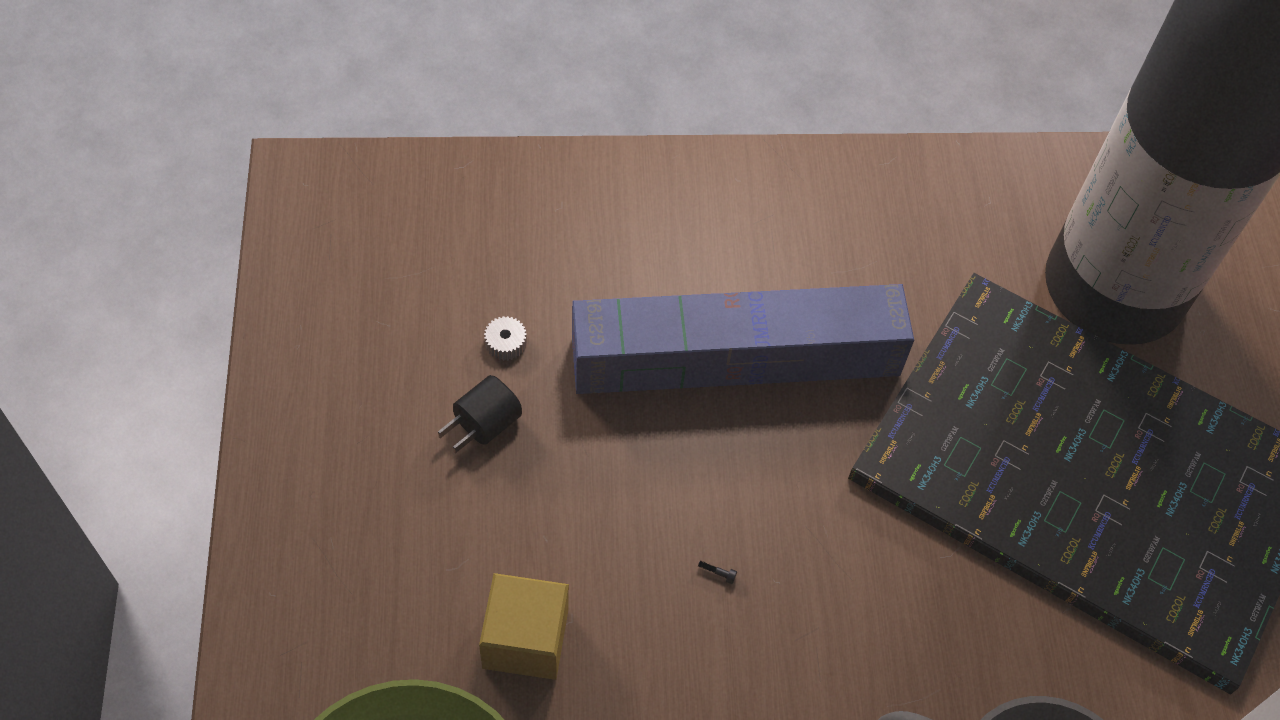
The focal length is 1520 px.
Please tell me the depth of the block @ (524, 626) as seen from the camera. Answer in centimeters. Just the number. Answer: 75.9
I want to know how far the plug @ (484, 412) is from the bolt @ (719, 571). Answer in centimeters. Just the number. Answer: 15.5
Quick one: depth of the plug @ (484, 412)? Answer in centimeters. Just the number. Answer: 83.5
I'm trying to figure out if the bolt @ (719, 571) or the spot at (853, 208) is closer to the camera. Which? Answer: bolt @ (719, 571)
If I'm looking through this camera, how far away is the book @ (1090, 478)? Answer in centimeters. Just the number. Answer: 84.5
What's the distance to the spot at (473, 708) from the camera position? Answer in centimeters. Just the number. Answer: 74.8
